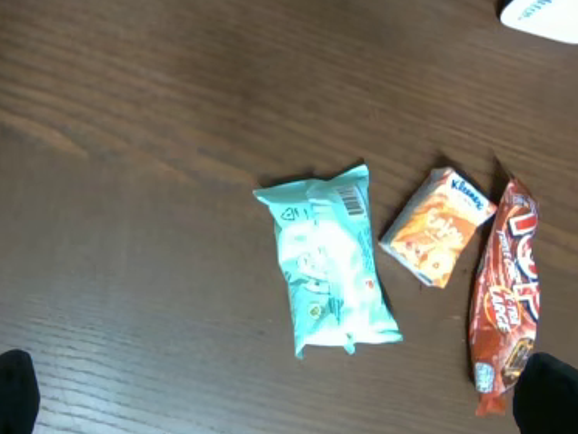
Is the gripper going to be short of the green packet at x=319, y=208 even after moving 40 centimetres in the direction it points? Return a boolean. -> false
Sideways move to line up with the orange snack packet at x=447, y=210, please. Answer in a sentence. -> The side-to-side move that centers the gripper on the orange snack packet at x=447, y=210 is 12 centimetres right.
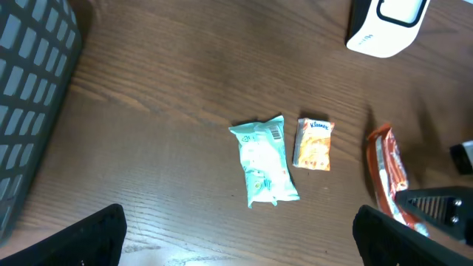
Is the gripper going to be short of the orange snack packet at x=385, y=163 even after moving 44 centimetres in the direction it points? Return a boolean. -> false
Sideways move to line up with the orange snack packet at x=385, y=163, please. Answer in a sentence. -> The side-to-side move that centers the gripper on the orange snack packet at x=385, y=163 is 21 centimetres right.
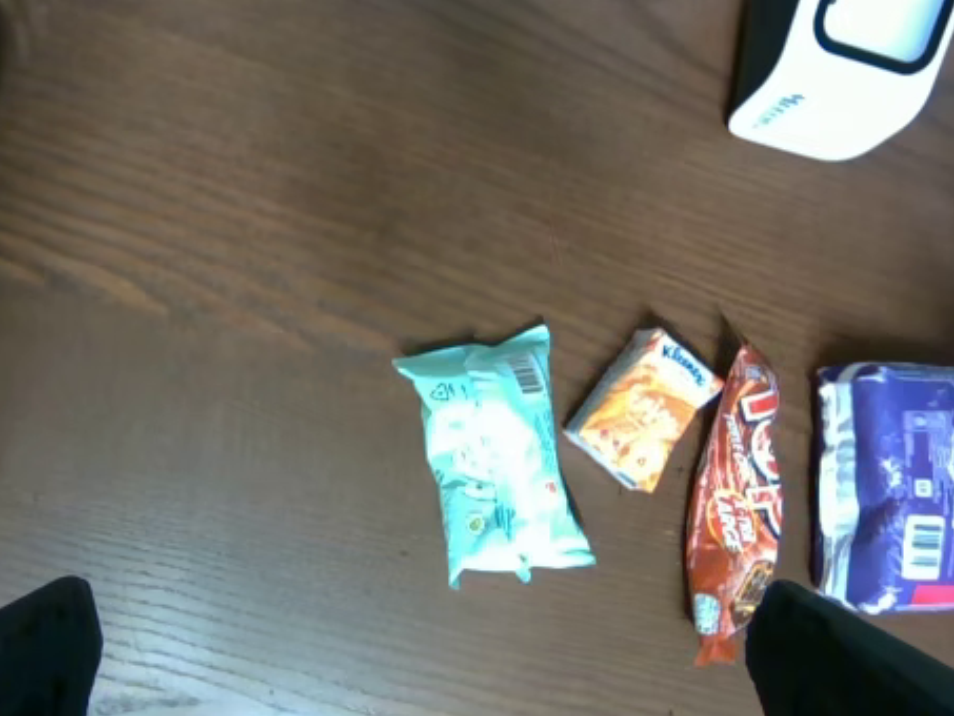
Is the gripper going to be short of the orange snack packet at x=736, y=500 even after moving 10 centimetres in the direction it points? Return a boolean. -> true
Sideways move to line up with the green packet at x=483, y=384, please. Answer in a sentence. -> The side-to-side move that centers the gripper on the green packet at x=483, y=384 is 3 centimetres right.
